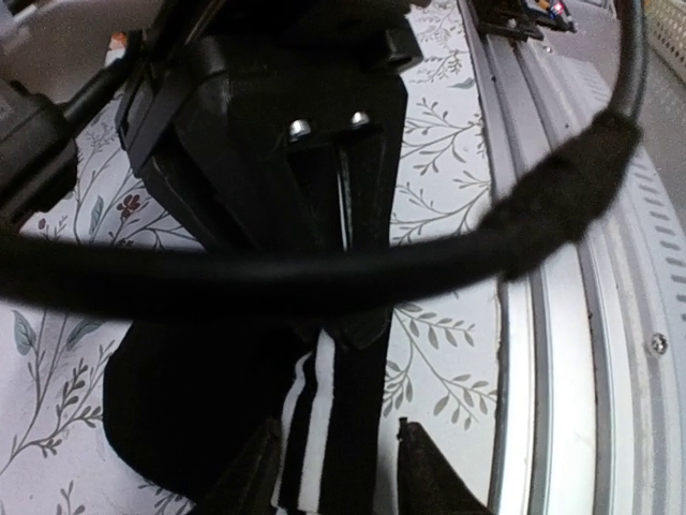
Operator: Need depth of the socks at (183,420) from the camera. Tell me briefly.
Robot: It's roughly 11.1 centimeters from the lens.
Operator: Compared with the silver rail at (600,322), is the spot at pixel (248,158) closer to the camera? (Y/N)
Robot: Y
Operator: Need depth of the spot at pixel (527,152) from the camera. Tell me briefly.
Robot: Roughly 18.6 centimeters.
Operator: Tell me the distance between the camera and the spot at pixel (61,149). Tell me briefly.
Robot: 5.2 centimeters from the camera.
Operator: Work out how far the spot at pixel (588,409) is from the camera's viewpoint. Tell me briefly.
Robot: I'd say 10.8 centimeters.
